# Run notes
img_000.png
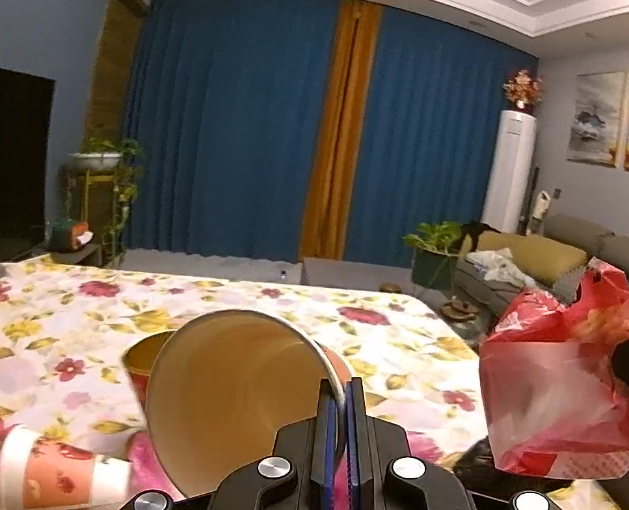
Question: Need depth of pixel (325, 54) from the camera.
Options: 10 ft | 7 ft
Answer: 10 ft

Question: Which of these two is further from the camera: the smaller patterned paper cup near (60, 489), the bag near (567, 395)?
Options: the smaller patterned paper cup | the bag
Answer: the smaller patterned paper cup

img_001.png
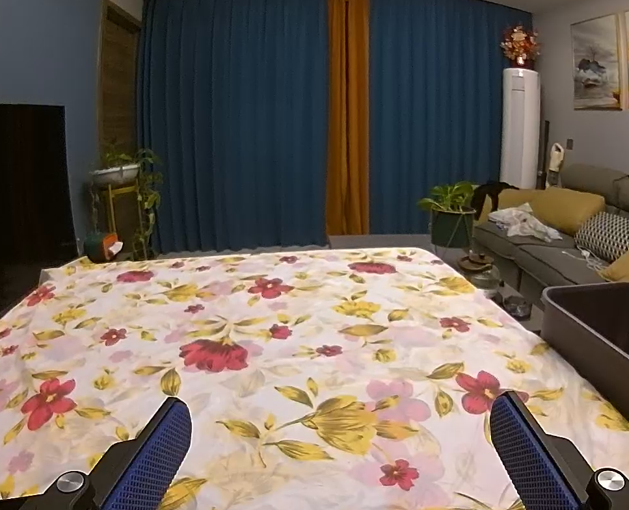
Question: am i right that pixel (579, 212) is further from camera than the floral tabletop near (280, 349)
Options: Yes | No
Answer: Yes

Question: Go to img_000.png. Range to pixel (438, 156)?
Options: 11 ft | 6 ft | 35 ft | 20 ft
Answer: 11 ft

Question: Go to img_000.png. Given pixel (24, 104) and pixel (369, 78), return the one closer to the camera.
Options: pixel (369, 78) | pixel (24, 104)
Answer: pixel (24, 104)

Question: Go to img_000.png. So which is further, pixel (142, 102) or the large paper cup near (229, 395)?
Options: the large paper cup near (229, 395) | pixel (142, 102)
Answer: pixel (142, 102)

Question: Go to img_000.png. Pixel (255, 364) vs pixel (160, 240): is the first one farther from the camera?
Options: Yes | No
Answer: No

